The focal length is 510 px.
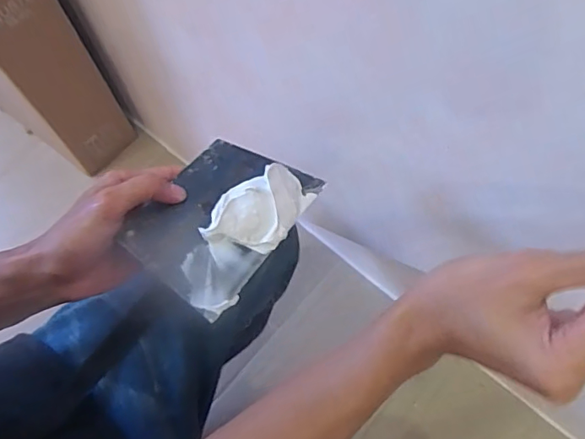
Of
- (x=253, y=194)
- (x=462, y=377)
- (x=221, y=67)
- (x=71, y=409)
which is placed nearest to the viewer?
(x=253, y=194)

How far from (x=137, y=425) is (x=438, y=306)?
330mm

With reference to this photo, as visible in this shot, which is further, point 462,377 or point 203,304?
point 462,377

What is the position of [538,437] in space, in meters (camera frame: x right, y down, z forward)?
(0.364, 0.323, 0.742)

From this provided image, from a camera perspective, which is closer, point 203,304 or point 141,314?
point 203,304

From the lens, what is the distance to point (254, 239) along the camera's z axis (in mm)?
369

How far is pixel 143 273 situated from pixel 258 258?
0.20 m

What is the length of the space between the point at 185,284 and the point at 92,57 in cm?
53.8

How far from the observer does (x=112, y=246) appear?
37.1 centimetres

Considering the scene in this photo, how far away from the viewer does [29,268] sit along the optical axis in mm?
357

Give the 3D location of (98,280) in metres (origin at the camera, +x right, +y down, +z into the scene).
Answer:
(-0.144, 0.045, 0.381)

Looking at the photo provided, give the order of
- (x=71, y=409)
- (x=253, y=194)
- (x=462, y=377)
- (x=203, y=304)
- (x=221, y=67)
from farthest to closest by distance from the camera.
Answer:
(x=462, y=377) > (x=221, y=67) > (x=71, y=409) > (x=253, y=194) > (x=203, y=304)

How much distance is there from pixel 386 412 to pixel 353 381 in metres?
0.54

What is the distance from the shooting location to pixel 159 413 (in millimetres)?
482

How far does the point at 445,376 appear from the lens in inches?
32.02

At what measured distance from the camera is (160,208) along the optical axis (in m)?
0.39

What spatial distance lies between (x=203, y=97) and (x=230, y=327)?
314 mm

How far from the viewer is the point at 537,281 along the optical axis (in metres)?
0.25

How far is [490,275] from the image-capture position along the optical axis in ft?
0.85

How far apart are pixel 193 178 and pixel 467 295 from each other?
0.23 metres

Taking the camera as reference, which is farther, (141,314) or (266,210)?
(141,314)

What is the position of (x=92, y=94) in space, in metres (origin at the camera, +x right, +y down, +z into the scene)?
(-0.300, -0.187, 0.772)

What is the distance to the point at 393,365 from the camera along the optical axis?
294 millimetres
